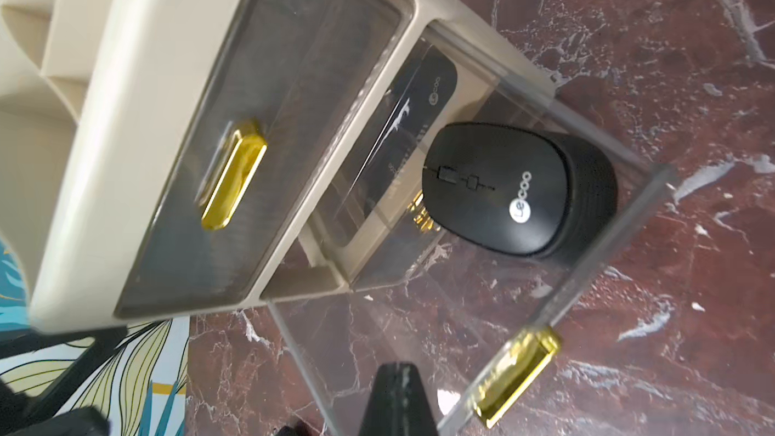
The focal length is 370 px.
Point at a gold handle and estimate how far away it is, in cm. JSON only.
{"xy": [240, 154], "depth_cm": 14.9}
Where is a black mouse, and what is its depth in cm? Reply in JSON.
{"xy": [521, 188], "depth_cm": 16.3}
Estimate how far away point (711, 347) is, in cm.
20.3
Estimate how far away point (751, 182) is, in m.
0.200
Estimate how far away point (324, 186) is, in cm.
19.3
